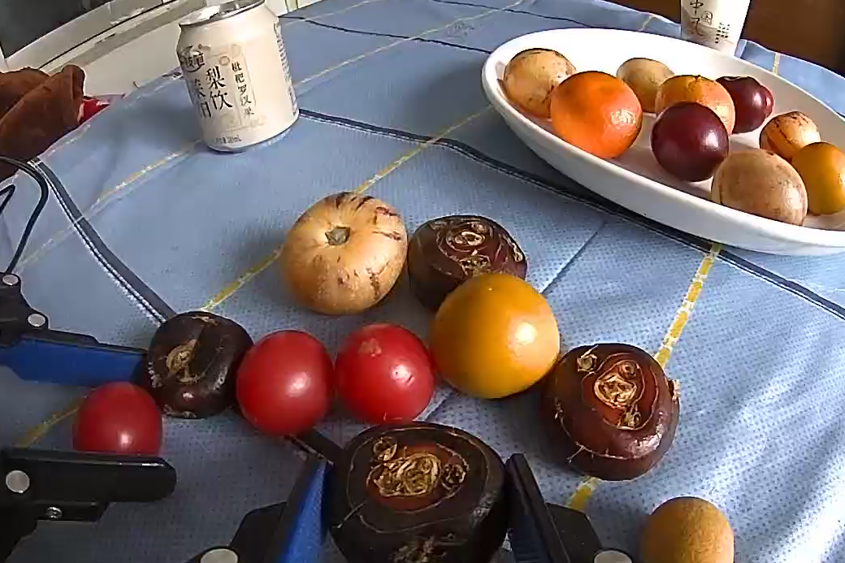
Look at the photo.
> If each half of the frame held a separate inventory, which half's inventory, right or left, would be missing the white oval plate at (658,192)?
left
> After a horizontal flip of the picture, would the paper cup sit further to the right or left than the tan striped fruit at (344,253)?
left
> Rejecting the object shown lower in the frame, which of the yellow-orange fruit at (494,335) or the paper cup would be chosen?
the paper cup
